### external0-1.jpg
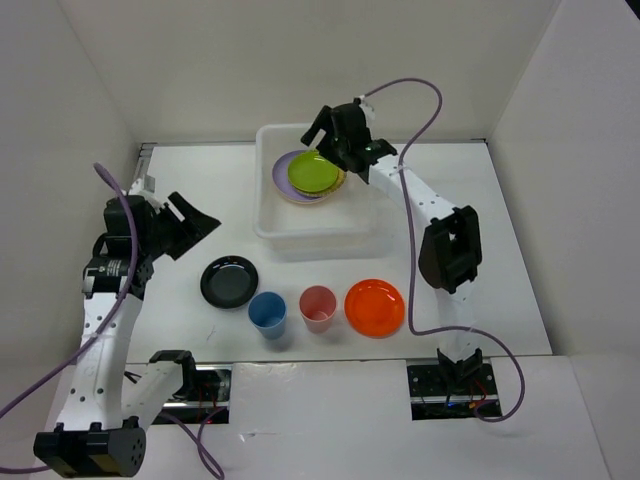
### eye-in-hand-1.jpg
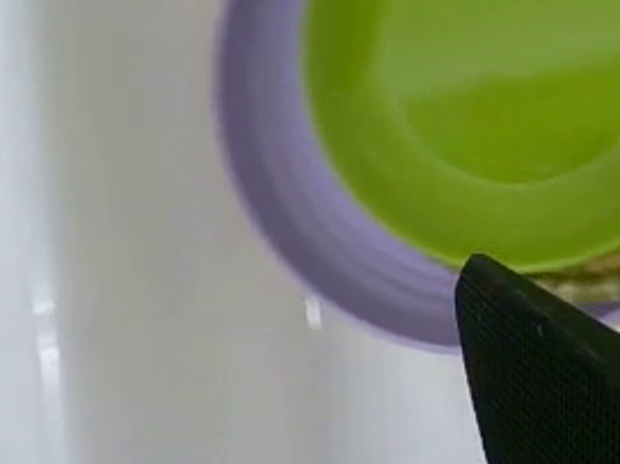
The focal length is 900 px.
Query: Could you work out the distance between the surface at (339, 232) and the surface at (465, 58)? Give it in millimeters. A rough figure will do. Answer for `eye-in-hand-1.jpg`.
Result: 82 millimeters
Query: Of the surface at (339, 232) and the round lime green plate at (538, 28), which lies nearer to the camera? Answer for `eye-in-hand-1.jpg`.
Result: the round lime green plate at (538, 28)
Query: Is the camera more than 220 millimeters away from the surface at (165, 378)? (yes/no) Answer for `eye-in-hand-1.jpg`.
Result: yes
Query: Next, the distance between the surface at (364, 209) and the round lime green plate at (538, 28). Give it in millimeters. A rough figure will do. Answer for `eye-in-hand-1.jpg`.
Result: 84 millimeters
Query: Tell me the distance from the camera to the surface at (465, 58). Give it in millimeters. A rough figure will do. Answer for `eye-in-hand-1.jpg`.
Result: 303 millimeters
